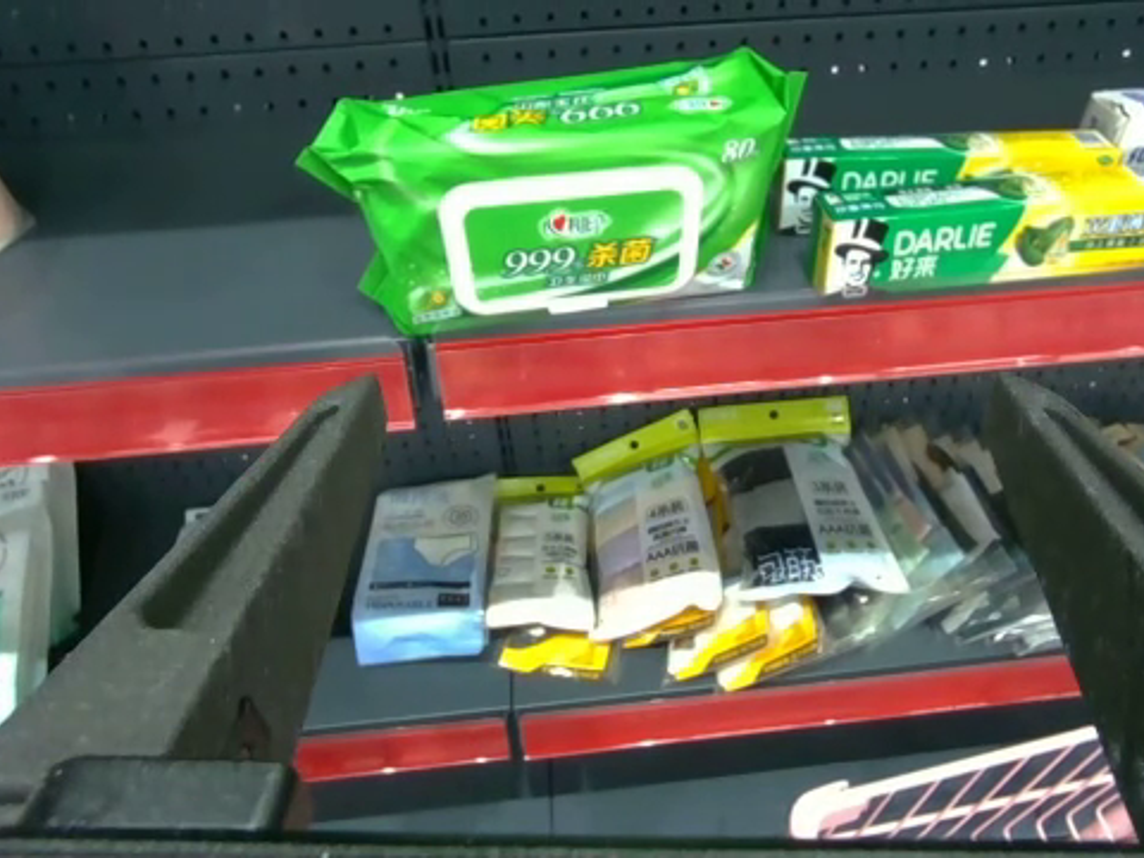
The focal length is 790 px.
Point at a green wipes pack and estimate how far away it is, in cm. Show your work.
Location: (561, 194)
Edge pixels: (368, 219), (777, 165)
Size in pixels = √((777 - 368)² + (219 - 165)²) = 413 px
Physical size ≈ 17.7 cm
Distance = focal length · physical size / size in pixels = 790 · 17.7 / 413 = 33.9 cm
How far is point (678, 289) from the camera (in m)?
0.380
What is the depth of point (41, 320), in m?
0.418
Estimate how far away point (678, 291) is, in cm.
38.5
